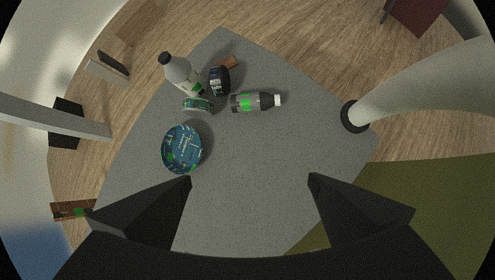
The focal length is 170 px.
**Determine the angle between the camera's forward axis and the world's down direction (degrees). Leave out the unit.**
13

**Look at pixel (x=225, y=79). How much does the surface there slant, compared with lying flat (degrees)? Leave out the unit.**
90

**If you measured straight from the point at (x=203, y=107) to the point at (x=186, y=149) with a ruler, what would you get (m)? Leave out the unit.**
0.141

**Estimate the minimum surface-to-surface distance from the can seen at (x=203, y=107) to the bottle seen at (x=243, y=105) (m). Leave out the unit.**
0.048

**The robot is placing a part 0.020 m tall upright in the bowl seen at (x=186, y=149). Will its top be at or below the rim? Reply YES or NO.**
YES

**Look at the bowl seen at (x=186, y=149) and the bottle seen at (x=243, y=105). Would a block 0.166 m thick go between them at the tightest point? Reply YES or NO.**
NO

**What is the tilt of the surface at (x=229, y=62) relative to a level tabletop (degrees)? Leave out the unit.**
0

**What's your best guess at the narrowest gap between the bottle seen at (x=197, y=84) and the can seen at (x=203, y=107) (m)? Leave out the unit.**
0.023

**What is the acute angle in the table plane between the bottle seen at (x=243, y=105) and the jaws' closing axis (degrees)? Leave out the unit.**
0

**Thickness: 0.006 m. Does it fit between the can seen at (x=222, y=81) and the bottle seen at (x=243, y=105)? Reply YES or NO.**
YES

